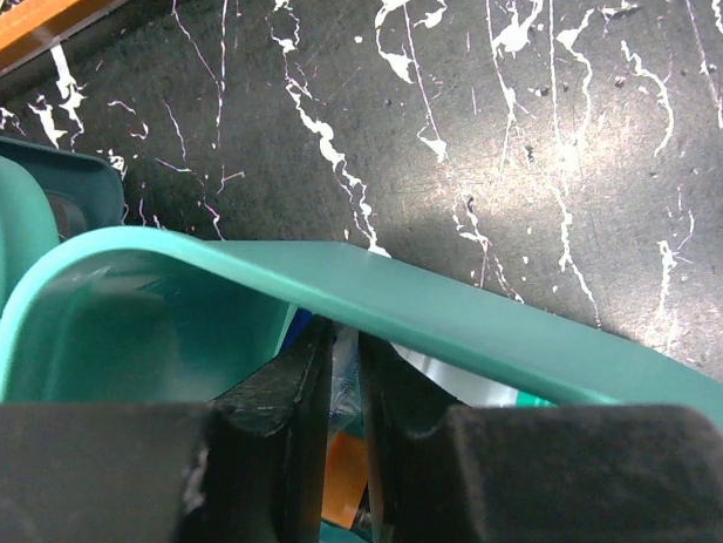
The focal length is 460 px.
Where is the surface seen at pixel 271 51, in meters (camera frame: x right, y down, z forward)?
(-0.036, -0.087, 0.180)

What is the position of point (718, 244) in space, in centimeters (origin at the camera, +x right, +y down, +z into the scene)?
(12.2, -0.9, 15.8)

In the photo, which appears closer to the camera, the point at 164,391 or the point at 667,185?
the point at 164,391

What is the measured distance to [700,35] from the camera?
15.4 cm

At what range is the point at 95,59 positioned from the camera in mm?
193

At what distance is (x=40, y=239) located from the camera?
79 mm

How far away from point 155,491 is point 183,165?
180 mm

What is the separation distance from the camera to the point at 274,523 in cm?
6.1

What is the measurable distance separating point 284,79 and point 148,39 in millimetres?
63

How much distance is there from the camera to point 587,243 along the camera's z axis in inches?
6.51

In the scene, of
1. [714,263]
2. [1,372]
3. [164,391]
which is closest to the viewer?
[1,372]

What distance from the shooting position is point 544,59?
0.163 m

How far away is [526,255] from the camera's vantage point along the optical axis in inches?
6.66

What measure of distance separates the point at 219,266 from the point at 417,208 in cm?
12.7

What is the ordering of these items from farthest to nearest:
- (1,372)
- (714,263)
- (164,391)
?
1. (714,263)
2. (164,391)
3. (1,372)

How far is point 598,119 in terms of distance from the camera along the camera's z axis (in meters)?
0.161

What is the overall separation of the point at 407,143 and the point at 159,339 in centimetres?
11.5

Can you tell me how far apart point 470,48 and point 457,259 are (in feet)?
0.252

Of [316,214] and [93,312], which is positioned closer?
[93,312]

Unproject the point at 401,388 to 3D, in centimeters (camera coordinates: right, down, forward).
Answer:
(0.8, 2.3, 8.9)

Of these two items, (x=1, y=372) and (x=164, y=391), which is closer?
(x=1, y=372)

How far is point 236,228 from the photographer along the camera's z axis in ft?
0.616

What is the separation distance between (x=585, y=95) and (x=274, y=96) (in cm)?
11.5
